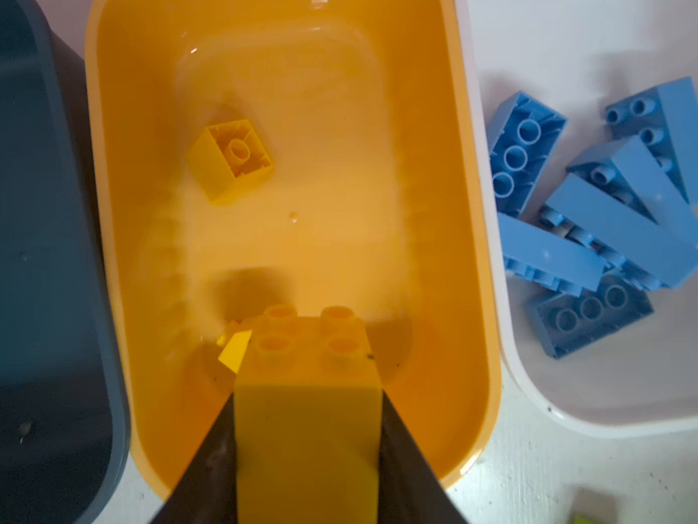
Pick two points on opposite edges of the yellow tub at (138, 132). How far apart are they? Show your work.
Real size ~ 16.4 cm
Edge pixels: (102, 232), (478, 186)
Apparent size = sqrt((478 - 102)**2 + (232 - 186)**2) = 379 px
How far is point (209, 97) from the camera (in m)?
0.209
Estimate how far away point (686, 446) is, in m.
0.212
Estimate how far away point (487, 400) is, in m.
0.146
